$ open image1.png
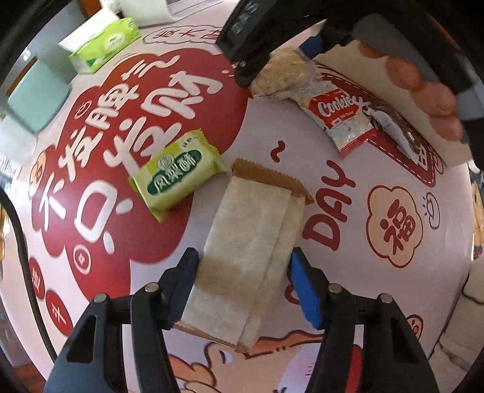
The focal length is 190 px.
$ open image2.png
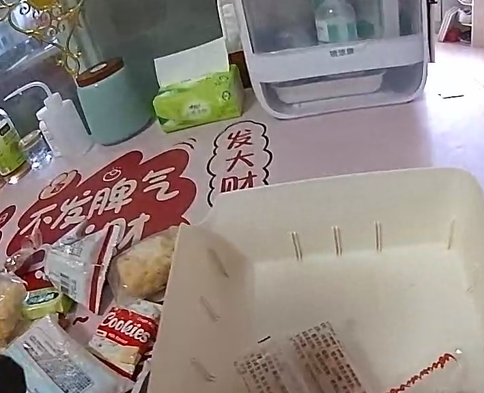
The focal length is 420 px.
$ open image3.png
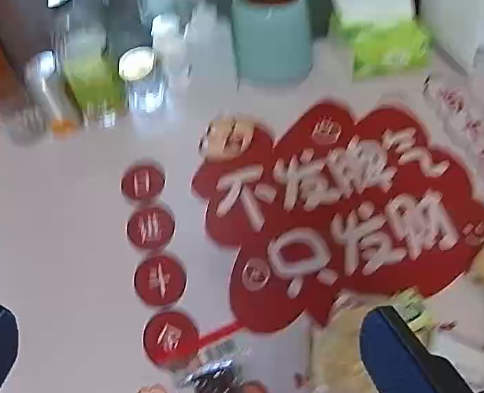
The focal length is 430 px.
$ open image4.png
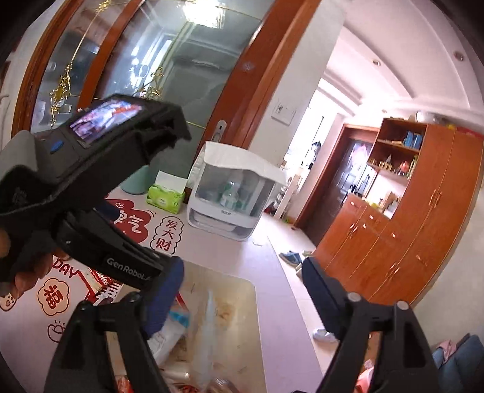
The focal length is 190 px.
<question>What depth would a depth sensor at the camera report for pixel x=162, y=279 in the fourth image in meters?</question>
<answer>About 0.087 m.</answer>
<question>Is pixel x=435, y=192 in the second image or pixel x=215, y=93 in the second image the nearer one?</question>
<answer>Pixel x=435, y=192 in the second image.</answer>
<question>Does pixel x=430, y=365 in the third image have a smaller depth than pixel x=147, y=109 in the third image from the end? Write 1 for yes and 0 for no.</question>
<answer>1</answer>
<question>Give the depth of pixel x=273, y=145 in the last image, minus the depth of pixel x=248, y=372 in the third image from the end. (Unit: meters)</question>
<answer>0.481 m.</answer>
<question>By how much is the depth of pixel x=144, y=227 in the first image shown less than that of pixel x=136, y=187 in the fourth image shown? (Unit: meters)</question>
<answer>0.519 m.</answer>
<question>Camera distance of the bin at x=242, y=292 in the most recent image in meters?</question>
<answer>About 0.373 m.</answer>
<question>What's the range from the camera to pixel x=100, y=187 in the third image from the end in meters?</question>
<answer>About 0.620 m.</answer>
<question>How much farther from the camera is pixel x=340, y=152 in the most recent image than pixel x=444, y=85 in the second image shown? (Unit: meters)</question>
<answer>2.303 m.</answer>
